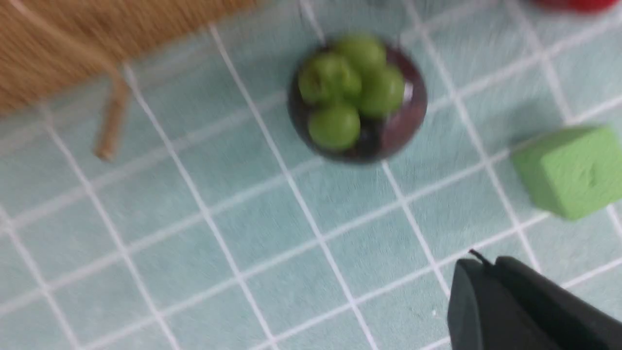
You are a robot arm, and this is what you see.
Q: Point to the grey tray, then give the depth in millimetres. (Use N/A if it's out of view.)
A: N/A
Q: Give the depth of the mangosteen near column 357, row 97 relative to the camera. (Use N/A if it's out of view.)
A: 191 mm
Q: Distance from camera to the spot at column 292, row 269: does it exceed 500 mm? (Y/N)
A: N
